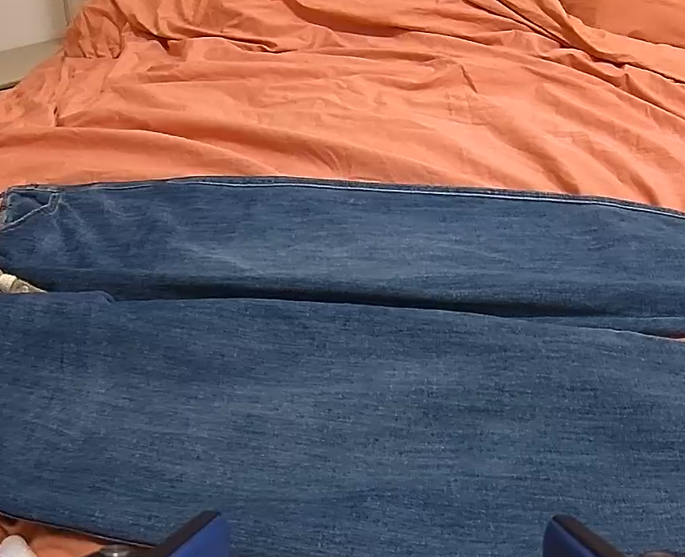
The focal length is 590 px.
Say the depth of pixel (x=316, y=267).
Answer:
About 51.6 cm.
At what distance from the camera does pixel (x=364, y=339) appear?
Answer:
About 42.4 cm.
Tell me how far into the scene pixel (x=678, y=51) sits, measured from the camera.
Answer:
About 102.0 cm.
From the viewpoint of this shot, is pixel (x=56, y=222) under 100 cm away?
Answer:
Yes.
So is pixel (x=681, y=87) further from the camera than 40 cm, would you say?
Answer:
Yes.
